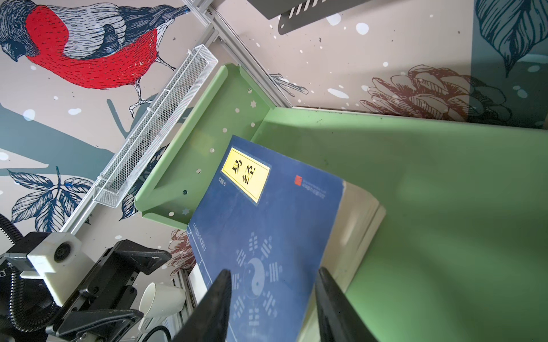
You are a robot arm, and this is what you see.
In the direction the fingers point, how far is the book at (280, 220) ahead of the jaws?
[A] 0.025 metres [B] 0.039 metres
[B] 0.039 metres
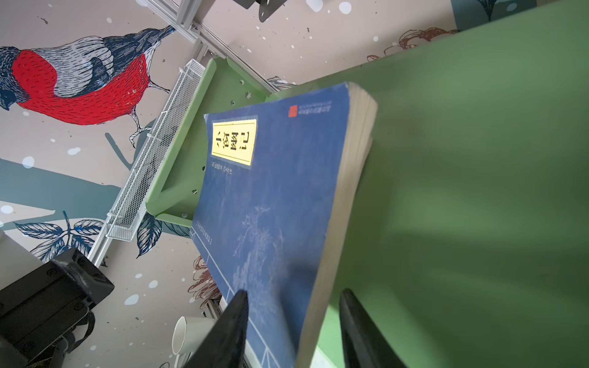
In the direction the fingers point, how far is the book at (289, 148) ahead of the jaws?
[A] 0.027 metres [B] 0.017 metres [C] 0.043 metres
[C] 0.043 metres
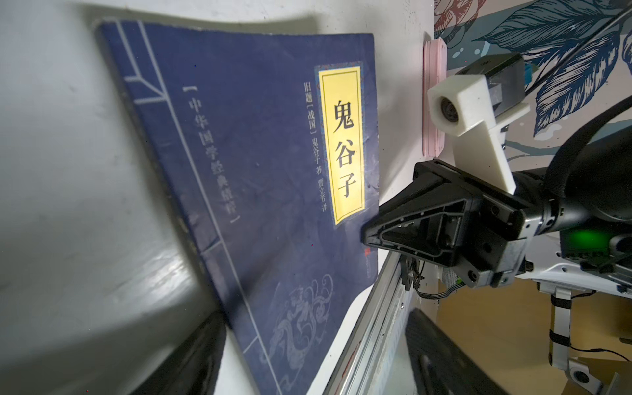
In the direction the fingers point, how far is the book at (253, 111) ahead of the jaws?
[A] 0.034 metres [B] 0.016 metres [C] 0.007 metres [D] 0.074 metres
[A] 0.034 metres
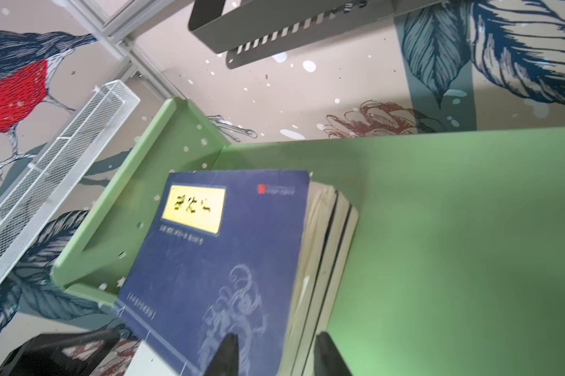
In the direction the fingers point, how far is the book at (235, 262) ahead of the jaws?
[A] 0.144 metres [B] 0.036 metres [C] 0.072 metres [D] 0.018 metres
[C] 0.072 metres
